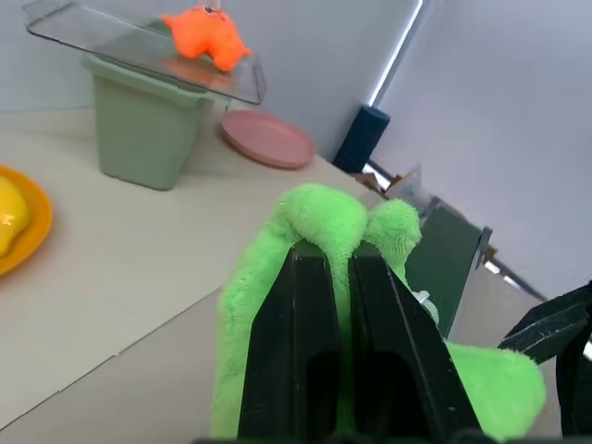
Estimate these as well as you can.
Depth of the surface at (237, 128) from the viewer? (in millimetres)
Approximately 702 millimetres.
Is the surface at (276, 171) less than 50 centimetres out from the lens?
No.
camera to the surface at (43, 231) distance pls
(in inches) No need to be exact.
Approximately 14 inches.
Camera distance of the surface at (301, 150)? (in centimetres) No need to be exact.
Looks like 77 centimetres.
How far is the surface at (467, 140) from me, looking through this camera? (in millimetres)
About 1037 millimetres.
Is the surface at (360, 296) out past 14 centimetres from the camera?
No.
